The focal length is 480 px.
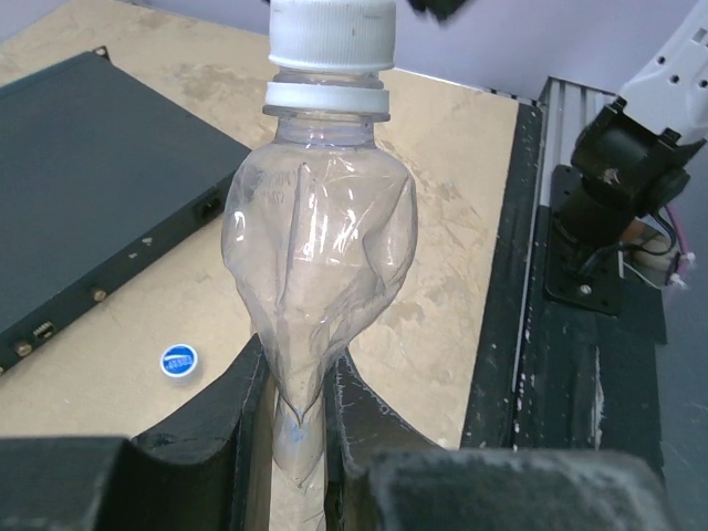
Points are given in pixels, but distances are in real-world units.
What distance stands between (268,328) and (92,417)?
311 mm

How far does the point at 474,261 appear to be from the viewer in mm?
490

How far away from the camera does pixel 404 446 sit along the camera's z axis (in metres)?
0.072

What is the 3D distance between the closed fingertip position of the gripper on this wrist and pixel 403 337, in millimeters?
287

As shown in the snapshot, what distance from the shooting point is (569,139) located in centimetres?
62.3

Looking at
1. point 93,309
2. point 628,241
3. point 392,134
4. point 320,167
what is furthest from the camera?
point 392,134

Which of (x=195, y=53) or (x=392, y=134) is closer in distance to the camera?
(x=392, y=134)

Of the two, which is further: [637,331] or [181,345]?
[637,331]

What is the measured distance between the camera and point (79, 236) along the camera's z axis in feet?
1.302

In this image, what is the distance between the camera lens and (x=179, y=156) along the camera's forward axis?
1.536ft

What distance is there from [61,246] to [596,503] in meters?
0.445

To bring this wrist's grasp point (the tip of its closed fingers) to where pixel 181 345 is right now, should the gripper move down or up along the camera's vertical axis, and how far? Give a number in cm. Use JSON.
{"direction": "down", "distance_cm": 4.0}

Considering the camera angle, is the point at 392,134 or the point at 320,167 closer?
the point at 320,167

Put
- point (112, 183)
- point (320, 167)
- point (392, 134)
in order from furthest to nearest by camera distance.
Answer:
point (392, 134) → point (112, 183) → point (320, 167)

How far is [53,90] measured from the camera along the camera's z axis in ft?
1.677

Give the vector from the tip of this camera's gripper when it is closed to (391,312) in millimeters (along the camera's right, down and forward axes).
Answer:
(49, 18, 293)

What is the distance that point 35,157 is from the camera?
0.446m

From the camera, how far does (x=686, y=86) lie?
36.2 centimetres

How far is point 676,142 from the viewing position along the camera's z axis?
377 mm

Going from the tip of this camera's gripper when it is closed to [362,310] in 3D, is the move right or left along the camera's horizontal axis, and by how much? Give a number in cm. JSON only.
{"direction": "right", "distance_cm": 1.8}

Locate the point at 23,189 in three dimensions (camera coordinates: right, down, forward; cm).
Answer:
(-30.5, -7.0, 42.0)

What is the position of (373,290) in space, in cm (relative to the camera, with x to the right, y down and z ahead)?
(0.4, 0.6, 11.6)

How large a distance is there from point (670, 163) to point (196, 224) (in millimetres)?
414

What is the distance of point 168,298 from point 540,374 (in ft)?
1.092

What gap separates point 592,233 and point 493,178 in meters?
0.134

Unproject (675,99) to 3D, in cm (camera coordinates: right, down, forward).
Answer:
(24.0, -12.5, 36.8)
